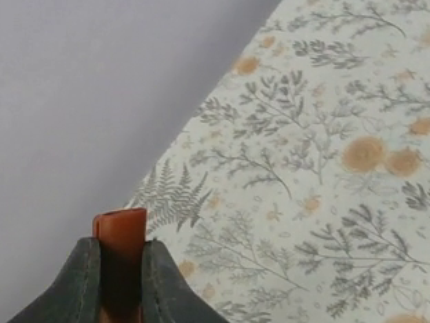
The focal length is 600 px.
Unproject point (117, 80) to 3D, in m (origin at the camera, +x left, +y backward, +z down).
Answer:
(0.122, -0.737, -0.100)

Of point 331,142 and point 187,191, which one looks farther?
point 187,191

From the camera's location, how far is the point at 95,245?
134mm

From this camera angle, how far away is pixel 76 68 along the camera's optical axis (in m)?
0.700

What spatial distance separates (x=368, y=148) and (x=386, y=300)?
153mm

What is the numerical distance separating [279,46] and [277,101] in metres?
0.090

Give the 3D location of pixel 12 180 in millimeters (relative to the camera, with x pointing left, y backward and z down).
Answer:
(243, -692, 22)

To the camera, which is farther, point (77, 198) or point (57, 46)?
point (77, 198)

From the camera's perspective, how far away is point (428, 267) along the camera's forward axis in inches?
19.42

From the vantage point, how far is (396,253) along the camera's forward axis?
513 millimetres

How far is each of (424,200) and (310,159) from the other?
12.6 centimetres

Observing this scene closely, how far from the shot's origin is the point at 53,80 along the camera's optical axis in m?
0.685

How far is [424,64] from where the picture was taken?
0.609m

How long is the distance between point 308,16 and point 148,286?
67.4cm

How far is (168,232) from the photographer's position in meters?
0.669

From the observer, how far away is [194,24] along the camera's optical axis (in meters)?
0.782

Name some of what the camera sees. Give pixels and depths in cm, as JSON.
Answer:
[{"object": "red cap", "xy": [119, 291], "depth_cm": 13.4}]

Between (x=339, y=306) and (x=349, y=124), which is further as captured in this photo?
(x=349, y=124)
